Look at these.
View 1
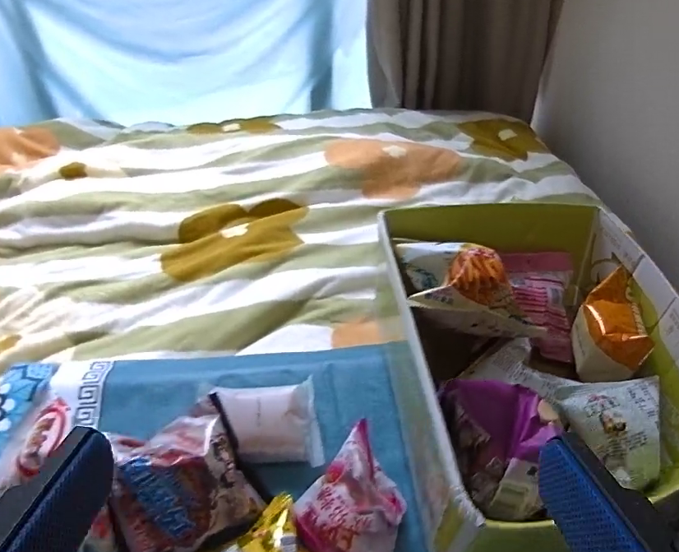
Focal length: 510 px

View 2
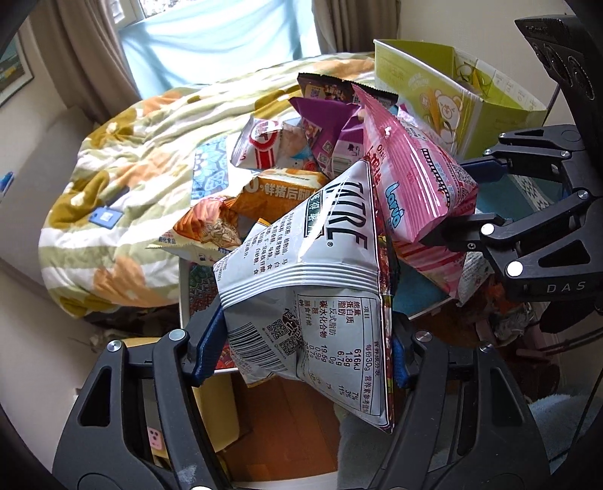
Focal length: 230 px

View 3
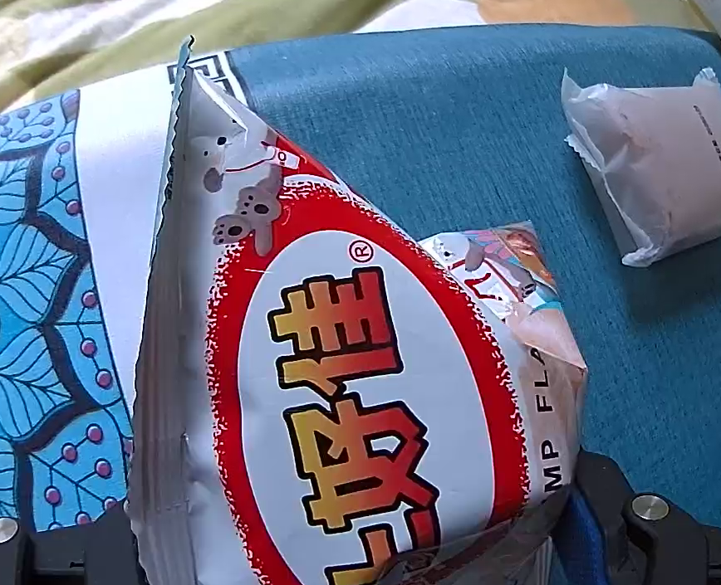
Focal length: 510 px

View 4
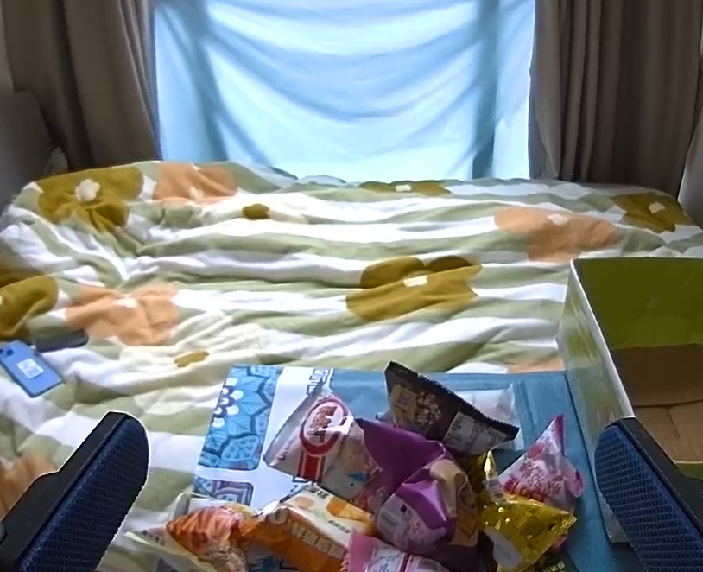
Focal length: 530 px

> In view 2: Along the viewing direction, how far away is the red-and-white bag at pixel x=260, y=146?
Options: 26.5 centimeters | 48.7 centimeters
26.5 centimeters
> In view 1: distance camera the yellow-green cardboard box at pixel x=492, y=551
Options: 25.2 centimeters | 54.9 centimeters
25.2 centimeters
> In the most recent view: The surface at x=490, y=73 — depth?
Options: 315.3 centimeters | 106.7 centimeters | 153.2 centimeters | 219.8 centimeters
153.2 centimeters
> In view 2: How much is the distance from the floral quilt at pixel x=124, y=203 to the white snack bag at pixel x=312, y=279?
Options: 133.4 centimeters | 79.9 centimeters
79.9 centimeters
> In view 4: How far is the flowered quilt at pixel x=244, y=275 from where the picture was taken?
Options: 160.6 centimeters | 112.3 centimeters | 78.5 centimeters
112.3 centimeters
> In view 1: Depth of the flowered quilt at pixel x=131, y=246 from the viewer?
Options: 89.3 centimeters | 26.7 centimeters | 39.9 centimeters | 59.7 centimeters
89.3 centimeters
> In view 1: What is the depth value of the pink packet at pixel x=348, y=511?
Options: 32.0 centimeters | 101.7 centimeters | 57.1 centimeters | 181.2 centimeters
32.0 centimeters
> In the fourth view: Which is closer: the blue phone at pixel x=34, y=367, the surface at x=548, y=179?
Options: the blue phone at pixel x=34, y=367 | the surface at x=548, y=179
the blue phone at pixel x=34, y=367
